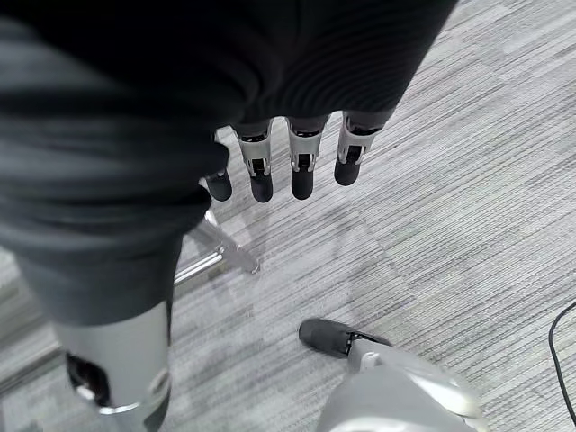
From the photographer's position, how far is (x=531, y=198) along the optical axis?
0.57 metres

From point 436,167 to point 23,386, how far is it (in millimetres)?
1108

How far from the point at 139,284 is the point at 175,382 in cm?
69.7

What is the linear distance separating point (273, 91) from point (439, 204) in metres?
0.64

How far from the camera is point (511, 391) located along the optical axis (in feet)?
1.72

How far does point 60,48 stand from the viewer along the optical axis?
0.04 m

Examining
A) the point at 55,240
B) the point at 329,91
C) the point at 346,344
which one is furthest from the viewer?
the point at 346,344

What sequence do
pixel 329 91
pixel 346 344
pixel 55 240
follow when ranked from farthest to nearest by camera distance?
pixel 346 344 > pixel 329 91 > pixel 55 240

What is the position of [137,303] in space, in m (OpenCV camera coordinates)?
(-0.032, 0.017, 0.068)

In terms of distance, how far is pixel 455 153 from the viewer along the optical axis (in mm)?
623

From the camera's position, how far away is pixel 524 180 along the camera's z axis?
583 millimetres

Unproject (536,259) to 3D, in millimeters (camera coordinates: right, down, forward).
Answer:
(516, 55, 552)

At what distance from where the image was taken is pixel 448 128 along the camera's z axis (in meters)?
0.64

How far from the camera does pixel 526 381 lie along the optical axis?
52.1 centimetres

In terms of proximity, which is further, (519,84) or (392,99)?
(519,84)

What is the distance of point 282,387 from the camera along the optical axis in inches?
23.50

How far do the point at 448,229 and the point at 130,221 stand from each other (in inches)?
26.22

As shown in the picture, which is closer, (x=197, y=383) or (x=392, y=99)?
(x=392, y=99)

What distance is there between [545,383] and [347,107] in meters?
0.71

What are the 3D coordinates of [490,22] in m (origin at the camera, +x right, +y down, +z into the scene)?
(0.520, -0.497, 0.668)

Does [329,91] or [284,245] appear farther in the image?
[284,245]

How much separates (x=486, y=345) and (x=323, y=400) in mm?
331

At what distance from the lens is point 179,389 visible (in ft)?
2.12
